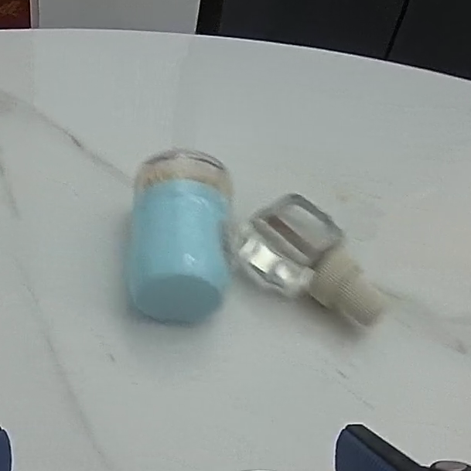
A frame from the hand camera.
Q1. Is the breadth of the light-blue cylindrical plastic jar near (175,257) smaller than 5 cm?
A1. yes

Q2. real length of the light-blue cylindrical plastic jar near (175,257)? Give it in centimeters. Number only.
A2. 8

